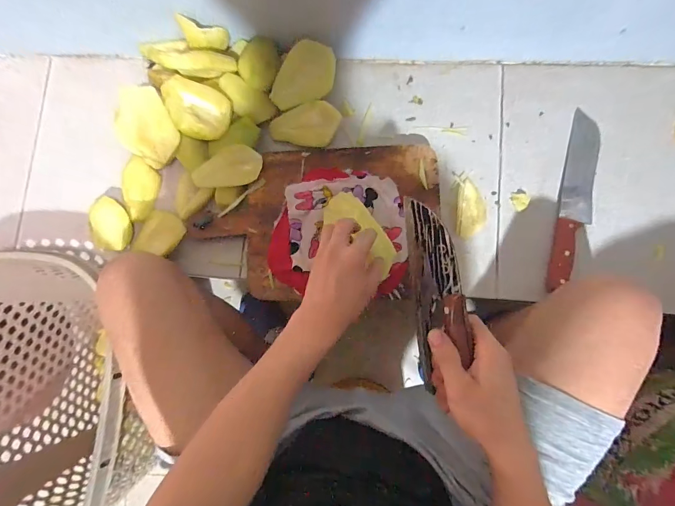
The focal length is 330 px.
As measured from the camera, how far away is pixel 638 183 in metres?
0.52

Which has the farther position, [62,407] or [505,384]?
[62,407]

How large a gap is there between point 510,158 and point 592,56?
0.683 ft

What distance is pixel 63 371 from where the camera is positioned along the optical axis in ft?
2.32

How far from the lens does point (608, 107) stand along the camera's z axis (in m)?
0.51

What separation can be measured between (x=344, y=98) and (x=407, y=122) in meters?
0.11

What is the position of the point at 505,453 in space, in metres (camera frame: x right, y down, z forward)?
(0.150, 0.179, 0.295)

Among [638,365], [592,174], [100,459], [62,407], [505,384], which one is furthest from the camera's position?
[62,407]

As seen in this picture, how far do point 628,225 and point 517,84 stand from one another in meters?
0.28

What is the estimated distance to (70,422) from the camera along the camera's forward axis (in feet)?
2.33

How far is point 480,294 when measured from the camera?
49.4 centimetres

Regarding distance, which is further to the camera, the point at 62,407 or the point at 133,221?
the point at 62,407

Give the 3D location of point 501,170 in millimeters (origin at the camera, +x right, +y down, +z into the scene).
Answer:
(260, -132, 521)

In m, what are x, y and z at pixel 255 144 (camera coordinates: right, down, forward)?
(-0.130, -0.171, 0.515)

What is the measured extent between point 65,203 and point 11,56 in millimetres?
314

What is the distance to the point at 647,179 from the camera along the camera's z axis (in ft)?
1.69

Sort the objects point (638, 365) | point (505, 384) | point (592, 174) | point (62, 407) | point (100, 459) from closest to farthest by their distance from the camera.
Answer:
1. point (505, 384)
2. point (638, 365)
3. point (100, 459)
4. point (592, 174)
5. point (62, 407)

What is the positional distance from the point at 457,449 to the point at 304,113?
51.0 centimetres

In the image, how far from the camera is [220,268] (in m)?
0.51

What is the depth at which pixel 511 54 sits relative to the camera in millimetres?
530

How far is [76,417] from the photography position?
725mm

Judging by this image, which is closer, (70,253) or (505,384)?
(505,384)

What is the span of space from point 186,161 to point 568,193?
23.57 inches
